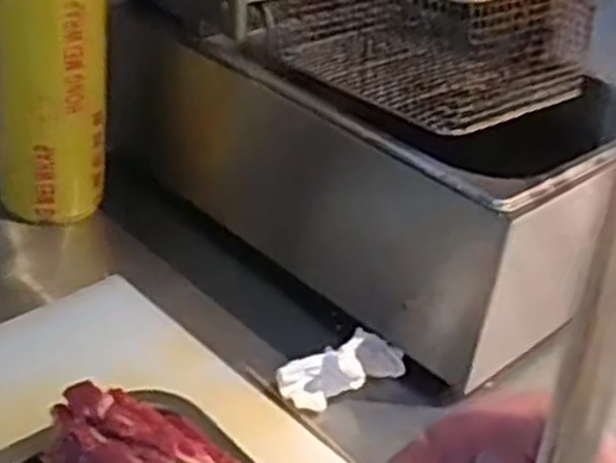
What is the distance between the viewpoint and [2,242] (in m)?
0.855

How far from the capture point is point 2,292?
2.825ft

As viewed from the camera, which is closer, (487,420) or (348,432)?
(487,420)

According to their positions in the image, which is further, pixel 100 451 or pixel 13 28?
pixel 13 28

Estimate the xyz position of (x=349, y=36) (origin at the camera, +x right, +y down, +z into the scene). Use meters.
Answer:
(0.032, -0.149, 0.682)

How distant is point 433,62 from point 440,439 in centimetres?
37.6

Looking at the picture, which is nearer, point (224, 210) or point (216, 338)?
point (216, 338)

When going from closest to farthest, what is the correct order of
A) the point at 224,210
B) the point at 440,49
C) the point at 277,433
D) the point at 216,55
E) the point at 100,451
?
the point at 100,451, the point at 277,433, the point at 440,49, the point at 216,55, the point at 224,210

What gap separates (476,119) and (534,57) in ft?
0.197

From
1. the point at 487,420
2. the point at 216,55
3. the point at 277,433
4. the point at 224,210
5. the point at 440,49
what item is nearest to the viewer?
the point at 487,420

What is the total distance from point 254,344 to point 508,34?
285 millimetres

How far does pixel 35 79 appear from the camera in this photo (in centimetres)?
69.7

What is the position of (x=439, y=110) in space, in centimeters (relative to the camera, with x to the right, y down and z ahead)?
(9.4, -8.7, 64.2)

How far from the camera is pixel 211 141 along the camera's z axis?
84.3cm

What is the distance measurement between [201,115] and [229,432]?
0.378 m

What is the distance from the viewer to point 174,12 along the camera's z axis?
76.4 centimetres

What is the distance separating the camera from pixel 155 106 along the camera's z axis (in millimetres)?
855

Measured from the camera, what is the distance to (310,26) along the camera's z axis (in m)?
0.702

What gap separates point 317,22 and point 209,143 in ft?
0.647

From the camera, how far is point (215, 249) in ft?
2.575

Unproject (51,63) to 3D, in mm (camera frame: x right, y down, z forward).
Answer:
(-199, -130, 690)

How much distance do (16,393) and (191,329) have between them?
13.3 centimetres

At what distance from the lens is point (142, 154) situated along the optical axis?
2.804 ft
